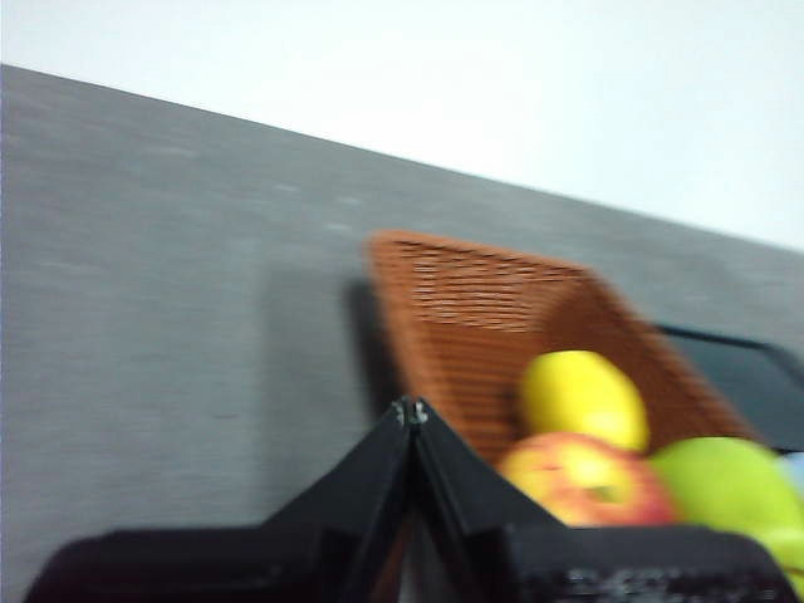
What is the depth gap between the gripper fingertips and the basket at (478, 314), along the approach direction only, in centimetres? Just the number. Write "null" for anything that's not in the picture.
=> 28.0
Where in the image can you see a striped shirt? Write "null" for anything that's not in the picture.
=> null
Point to the red-yellow apple. Write "null" for anything that's not in the picture.
=> (579, 480)
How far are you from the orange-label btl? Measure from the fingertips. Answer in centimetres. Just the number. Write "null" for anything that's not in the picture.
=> null
